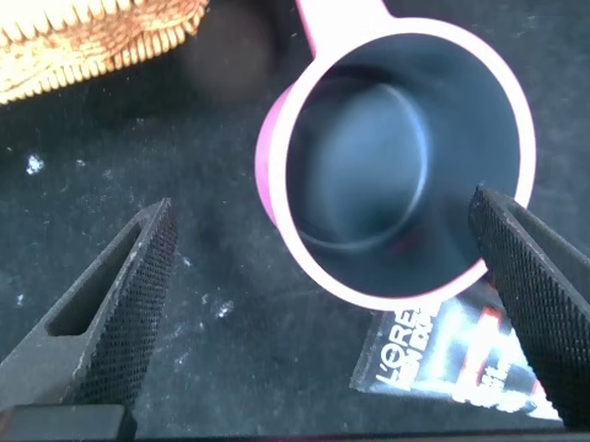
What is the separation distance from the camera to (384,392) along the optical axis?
0.626ft

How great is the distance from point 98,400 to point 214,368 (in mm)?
107

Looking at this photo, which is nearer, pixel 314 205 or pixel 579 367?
pixel 579 367

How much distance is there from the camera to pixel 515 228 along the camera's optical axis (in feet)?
0.33

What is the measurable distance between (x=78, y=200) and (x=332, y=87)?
4.25 inches

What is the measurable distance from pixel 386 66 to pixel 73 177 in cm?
12.3

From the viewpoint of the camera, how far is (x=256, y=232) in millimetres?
167

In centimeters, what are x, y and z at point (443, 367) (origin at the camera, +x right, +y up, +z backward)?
(6.8, -6.8, -18.3)

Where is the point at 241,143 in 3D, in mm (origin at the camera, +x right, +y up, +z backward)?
(-21, 31, -158)

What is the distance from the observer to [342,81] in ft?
0.53

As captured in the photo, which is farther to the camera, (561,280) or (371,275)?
(371,275)

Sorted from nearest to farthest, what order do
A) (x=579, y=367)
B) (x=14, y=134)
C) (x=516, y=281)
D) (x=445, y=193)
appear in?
(x=579, y=367)
(x=516, y=281)
(x=14, y=134)
(x=445, y=193)

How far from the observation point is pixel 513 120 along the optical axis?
12.7 centimetres

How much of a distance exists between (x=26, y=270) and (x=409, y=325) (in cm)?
16.1

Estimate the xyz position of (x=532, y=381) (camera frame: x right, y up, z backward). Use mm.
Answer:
(107, -72, -178)

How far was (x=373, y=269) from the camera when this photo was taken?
0.503 ft

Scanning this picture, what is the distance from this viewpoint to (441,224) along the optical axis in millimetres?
160

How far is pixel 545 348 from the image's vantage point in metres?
0.09

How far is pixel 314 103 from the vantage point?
0.16 metres

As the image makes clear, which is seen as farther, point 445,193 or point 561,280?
point 445,193

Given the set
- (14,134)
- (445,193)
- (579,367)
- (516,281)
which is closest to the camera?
(579,367)

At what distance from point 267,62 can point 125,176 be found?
70 mm

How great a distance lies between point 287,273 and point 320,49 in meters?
0.10
